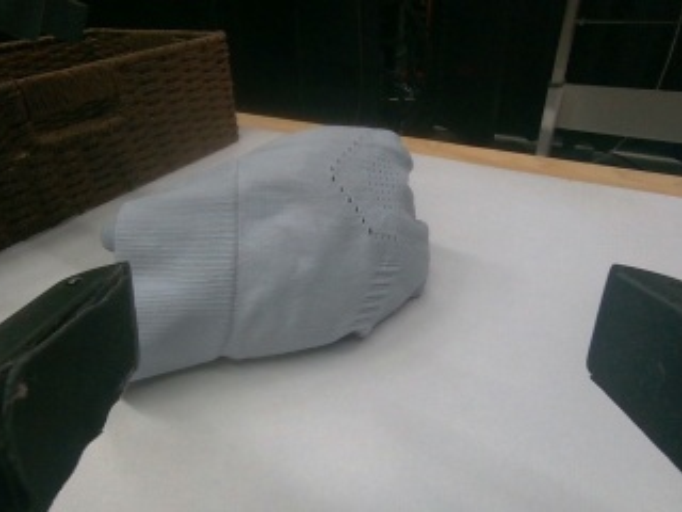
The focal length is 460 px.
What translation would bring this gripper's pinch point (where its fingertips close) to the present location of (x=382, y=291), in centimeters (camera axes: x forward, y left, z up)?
(13.4, -1.9, -1.0)

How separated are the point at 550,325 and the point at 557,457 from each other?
8.7cm

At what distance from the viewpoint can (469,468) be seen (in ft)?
0.65

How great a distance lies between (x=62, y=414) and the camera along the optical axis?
0.207 feet

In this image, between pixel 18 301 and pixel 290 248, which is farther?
pixel 18 301

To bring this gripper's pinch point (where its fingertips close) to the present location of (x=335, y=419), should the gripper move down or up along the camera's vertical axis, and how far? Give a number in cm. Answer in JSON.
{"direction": "down", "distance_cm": 7.0}

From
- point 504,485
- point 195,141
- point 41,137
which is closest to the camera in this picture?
point 504,485

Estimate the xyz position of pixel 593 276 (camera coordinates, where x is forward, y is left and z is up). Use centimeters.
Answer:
(30.7, -16.3, -1.3)

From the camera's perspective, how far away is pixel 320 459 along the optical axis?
0.20 meters

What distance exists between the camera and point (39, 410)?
0.193ft

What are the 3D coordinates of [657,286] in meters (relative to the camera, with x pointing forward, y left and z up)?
(0.079, -0.052, -0.005)

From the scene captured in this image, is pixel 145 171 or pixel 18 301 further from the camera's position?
pixel 145 171

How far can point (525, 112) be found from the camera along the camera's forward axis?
1.79 m

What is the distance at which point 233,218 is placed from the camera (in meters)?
0.22

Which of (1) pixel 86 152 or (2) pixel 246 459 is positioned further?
(1) pixel 86 152

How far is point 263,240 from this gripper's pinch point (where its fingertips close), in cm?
11.2

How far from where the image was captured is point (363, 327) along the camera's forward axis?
0.822 ft

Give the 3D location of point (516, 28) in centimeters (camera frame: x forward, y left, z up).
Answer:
(165.1, -61.3, 79.6)

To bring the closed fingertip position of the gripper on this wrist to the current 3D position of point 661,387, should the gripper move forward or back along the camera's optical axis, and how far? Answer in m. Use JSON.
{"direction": "back", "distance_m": 0.036}

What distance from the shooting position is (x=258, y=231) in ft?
0.71

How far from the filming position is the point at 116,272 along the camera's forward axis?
3.09 inches

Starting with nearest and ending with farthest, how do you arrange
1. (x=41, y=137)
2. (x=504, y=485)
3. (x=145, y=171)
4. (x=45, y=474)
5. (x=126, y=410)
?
(x=45, y=474) → (x=504, y=485) → (x=126, y=410) → (x=41, y=137) → (x=145, y=171)

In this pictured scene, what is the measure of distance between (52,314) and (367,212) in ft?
0.61

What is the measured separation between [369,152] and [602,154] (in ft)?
6.55

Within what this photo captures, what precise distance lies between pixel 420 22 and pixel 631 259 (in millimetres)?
1772

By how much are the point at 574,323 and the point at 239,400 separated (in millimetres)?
192

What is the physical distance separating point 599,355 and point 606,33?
184.6 centimetres
